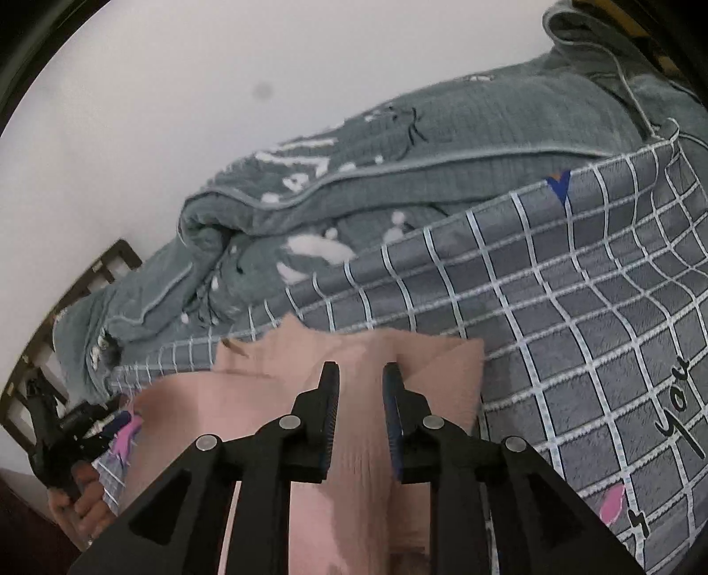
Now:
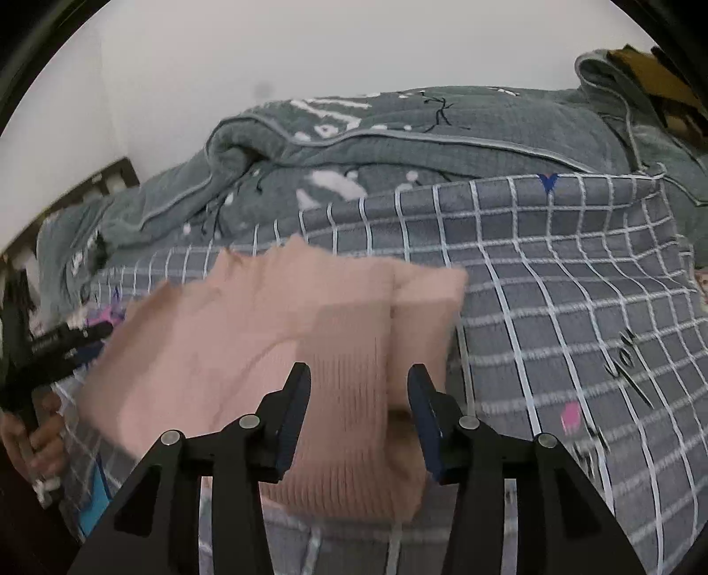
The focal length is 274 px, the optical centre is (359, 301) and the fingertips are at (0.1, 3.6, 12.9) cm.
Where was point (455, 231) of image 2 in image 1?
[462, 277]
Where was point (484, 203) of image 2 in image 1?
[489, 235]
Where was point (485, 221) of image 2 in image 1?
[495, 257]
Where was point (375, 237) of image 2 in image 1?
[373, 303]
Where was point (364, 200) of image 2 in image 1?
[349, 264]
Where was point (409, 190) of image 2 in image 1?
[396, 240]
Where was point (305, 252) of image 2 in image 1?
[300, 334]
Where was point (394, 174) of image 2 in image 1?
[378, 221]
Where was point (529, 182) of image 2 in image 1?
[538, 194]
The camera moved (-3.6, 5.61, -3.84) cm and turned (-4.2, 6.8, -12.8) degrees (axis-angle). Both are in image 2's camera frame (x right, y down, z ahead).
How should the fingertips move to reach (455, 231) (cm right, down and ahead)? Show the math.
Match in image 1: (462, 277)
Lens distortion: too large to triangulate
Estimated depth ≈ 28.1 cm
Right of the camera ≈ 10.6 cm
Down from the camera ≈ -7.7 cm
From the fingertips = (right, down, depth) - fingertips = (10.6, -7.7, 28.1) - (0.1, 3.6, 12.9) = (10.5, -11.3, 15.2) cm
Between the fingers? no
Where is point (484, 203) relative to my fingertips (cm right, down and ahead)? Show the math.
Match in image 1: (489, 235)
Lens distortion: too large to triangulate
Estimated depth ≈ 25.2 cm
Right of the camera ≈ 13.1 cm
Down from the camera ≈ -10.3 cm
From the fingertips = (right, down, depth) - fingertips = (13.1, -10.3, 25.2) - (0.1, 3.6, 12.9) = (13.0, -13.9, 12.3) cm
Between the fingers? no
